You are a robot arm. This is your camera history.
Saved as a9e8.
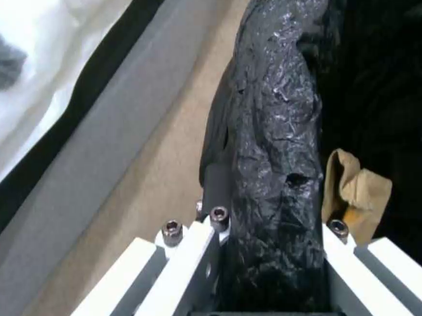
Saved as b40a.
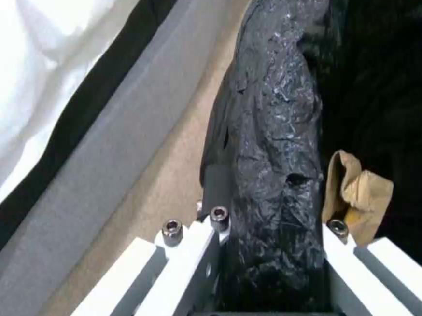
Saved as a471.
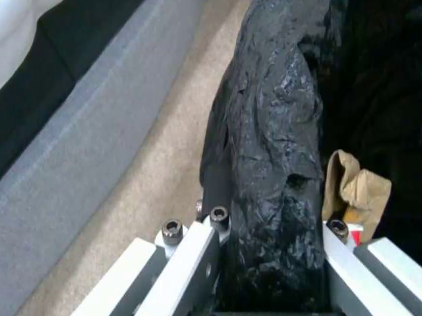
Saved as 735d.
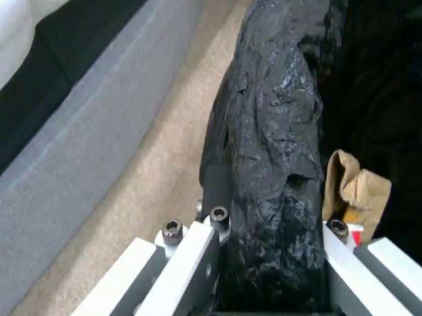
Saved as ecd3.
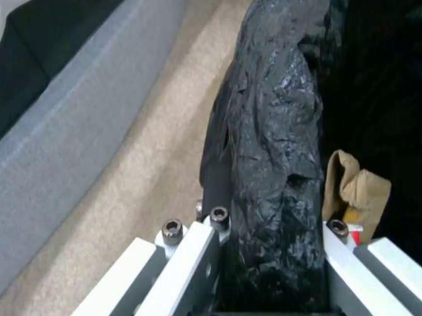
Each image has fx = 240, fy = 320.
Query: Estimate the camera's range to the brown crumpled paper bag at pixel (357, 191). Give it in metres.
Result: 0.217
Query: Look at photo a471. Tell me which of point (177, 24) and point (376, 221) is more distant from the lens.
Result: point (177, 24)
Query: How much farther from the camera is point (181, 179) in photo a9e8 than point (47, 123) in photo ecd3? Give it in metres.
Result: 0.180
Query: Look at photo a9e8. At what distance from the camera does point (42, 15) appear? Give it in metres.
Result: 0.267
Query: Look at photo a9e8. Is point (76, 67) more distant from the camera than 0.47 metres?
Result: Nope
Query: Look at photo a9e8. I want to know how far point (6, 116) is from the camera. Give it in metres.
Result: 0.264
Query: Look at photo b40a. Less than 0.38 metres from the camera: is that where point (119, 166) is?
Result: Nope
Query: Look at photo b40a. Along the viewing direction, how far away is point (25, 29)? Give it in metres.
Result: 0.252
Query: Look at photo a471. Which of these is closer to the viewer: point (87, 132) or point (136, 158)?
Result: point (87, 132)
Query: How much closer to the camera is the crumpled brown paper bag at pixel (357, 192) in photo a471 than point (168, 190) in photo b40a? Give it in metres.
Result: 0.359
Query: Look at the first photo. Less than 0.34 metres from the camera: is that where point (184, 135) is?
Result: Nope
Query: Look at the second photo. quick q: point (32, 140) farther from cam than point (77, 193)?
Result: Nope
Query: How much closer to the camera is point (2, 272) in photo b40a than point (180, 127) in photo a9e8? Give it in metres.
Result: 0.259
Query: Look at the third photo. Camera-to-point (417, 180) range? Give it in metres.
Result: 0.200
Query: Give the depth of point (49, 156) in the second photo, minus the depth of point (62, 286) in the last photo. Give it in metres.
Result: -0.079
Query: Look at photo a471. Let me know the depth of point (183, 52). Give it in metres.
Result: 0.653
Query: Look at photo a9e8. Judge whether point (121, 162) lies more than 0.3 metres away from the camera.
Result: Yep
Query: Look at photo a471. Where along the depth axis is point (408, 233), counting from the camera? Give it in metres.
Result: 0.208
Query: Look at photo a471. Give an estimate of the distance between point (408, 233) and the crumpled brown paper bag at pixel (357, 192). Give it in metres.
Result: 0.054
